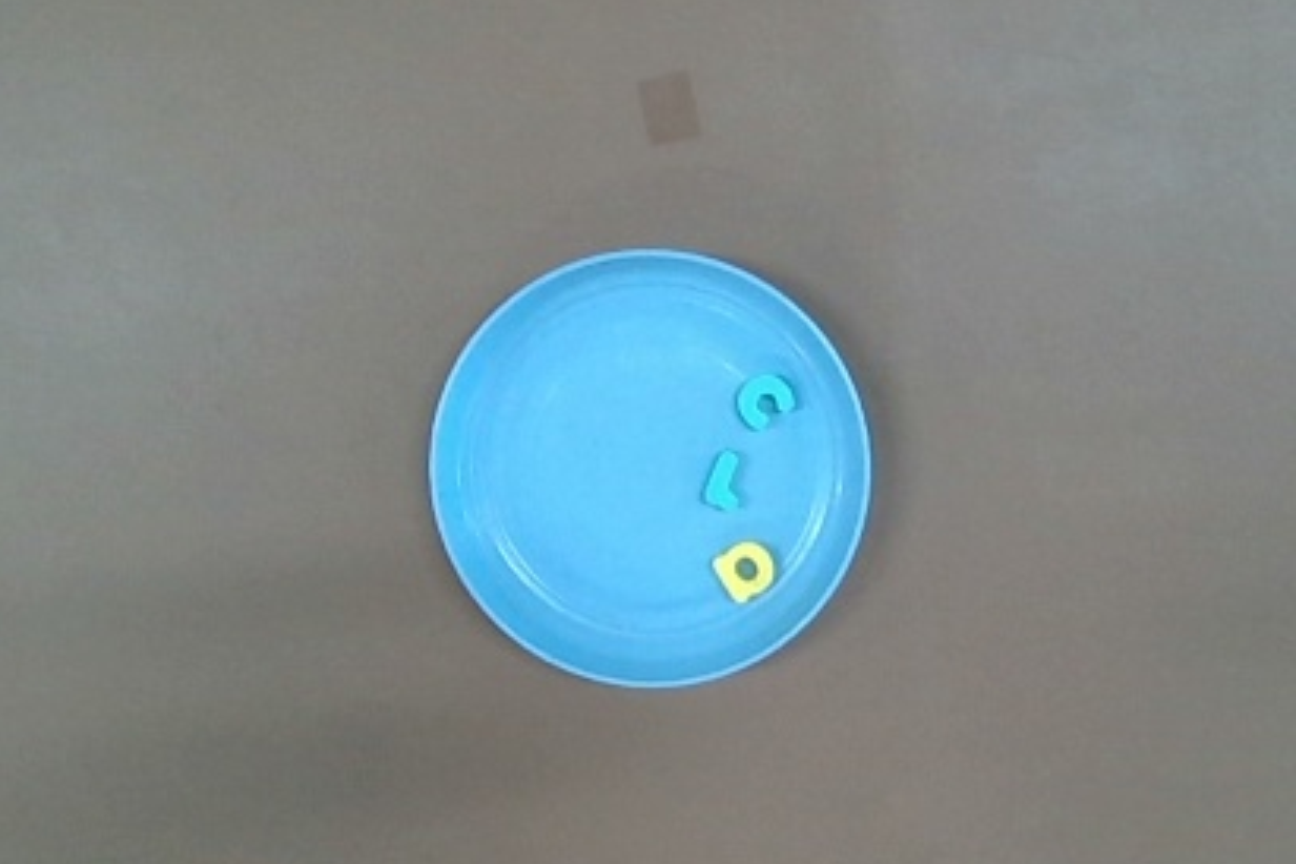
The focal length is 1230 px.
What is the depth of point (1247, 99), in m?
0.544
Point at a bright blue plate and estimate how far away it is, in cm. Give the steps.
Location: (588, 411)
Edge pixels: (430, 468), (868, 468)
Span in pixels = 868 − 430 = 438 px
Real span ≈ 19.7 cm
Depth = focal length × real span ÷ span in pixels = 1230 × 19.7 ÷ 438 = 55.3 cm
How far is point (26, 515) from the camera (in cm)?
58.1
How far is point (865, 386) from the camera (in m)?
0.563
